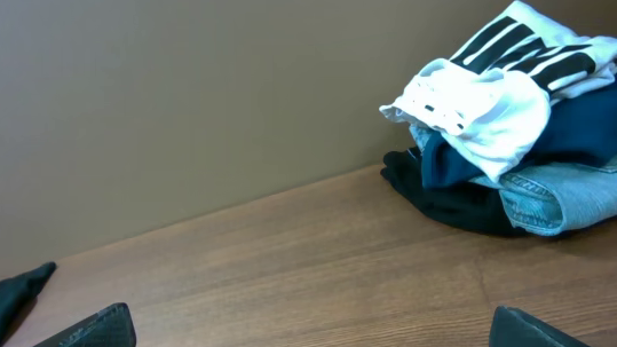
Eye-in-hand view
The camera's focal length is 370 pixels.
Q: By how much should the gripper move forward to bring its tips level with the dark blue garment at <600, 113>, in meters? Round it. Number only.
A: 0.26
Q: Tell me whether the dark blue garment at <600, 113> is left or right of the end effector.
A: right
